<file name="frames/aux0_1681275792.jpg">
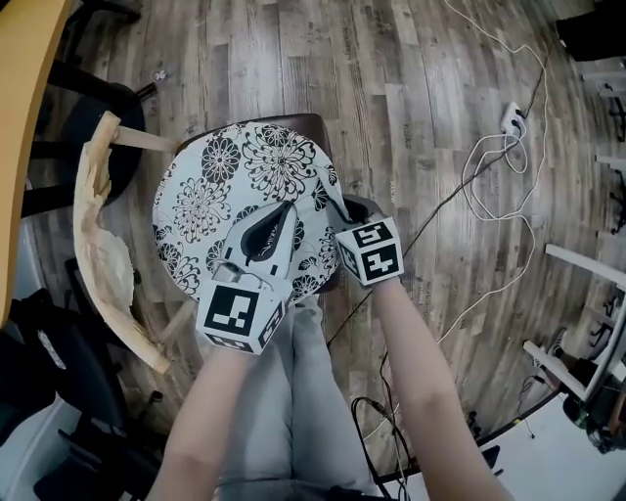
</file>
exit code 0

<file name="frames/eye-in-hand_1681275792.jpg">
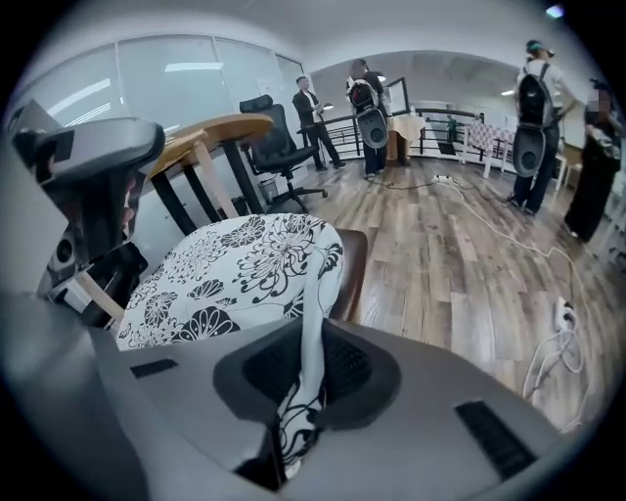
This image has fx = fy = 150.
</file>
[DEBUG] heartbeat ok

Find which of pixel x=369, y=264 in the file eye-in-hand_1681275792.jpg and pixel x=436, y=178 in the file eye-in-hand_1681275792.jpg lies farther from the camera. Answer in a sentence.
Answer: The farther one is pixel x=436, y=178 in the file eye-in-hand_1681275792.jpg.
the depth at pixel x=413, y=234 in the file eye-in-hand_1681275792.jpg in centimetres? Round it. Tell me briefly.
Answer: Roughly 78 cm from the viewpoint.
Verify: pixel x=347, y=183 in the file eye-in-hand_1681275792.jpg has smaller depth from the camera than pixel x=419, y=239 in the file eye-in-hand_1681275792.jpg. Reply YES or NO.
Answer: NO
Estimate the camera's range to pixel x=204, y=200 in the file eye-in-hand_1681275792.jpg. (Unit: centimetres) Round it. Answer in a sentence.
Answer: I'd estimate 87 cm.
